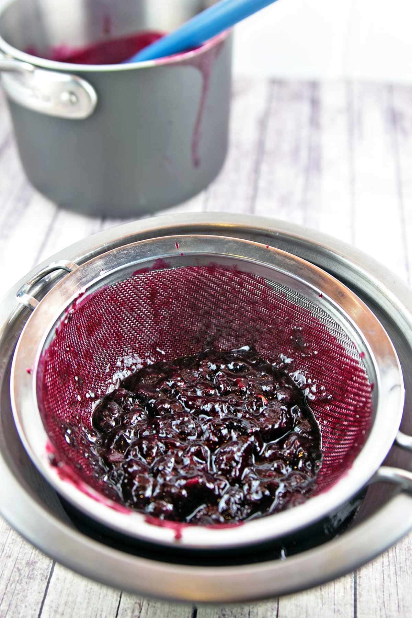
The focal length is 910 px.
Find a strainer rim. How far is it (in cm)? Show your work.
Position in the image: (159, 531)
Endpoints: (11, 382), (381, 457)
Size in the image = √((381 − 11)² + (457 − 382)²) = 378 px
True size ≈ 17.0 cm
Distance from the camera = focal length × true size ÷ size in the image = 910 × 17.0 ÷ 378 = 40.9 cm
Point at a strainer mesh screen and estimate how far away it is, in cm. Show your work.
Position in the image: (196, 328)
Endpoints: (50, 345), (361, 363)
Size in the image = √((361 − 50)² + (363 − 345)²) = 312 px
True size ≈ 17.4 cm
Distance from the camera = focal length × true size ÷ size in the image = 910 × 17.4 ÷ 312 = 50.7 cm
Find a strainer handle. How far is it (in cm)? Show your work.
Position in the image: (37, 277)
Endpoints: (18, 301), (66, 261)
Size in the image = √((66 − 18)² + (301 − 261)²) = 62 px
True size ≈ 3.4 cm
Distance from the camera = focal length × true size ÷ size in the image = 910 × 3.4 ÷ 62 = 49.9 cm
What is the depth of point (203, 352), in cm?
53.5
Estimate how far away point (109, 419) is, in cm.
49.1
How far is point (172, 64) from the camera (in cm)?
66.6
